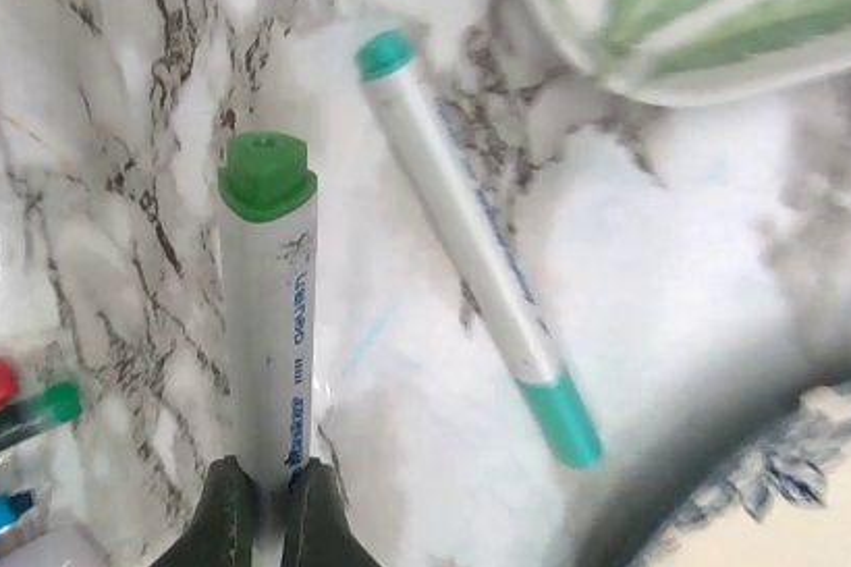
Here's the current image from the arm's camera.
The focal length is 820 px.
[INFO] sensor-to-green cap at x=264, y=179 distance: 9.8 centimeters
[INFO] the green cap at x=264, y=179 grip opening: 1.2 centimeters
[INFO] the white pen at x=459, y=210 grip opening: 1.3 centimeters
[INFO] farther from camera (the blue flowered plate at x=818, y=559 vs the blue cap at x=389, y=50): the blue flowered plate
